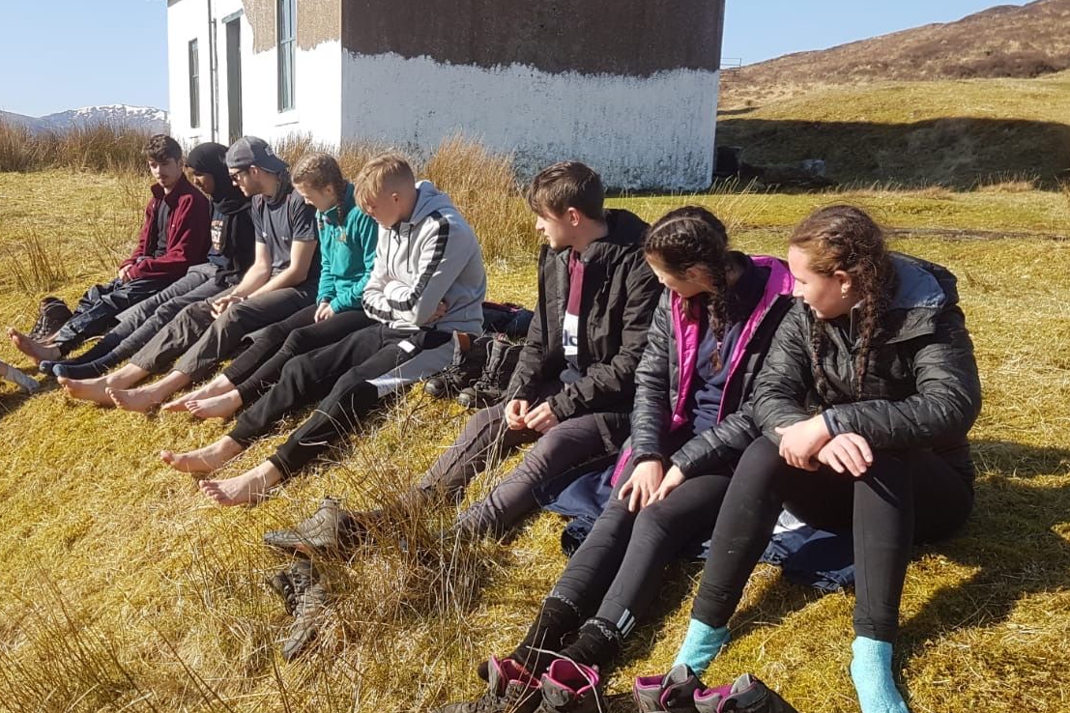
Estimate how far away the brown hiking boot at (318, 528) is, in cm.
377.3
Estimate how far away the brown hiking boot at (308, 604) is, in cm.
359.8
